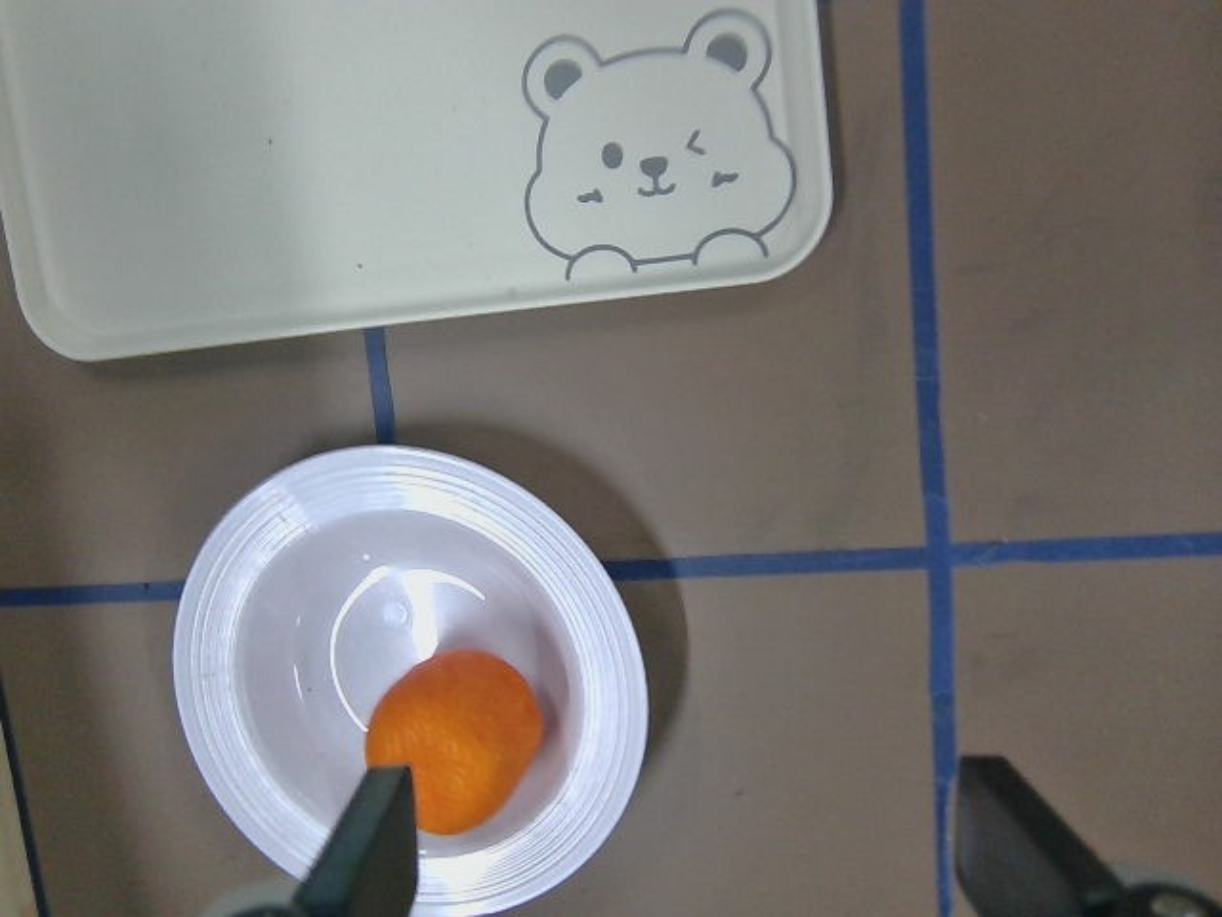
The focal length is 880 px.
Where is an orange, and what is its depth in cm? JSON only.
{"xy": [461, 717], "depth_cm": 35.0}
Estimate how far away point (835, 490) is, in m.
0.36
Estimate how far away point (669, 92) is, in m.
0.34
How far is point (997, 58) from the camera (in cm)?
31.9
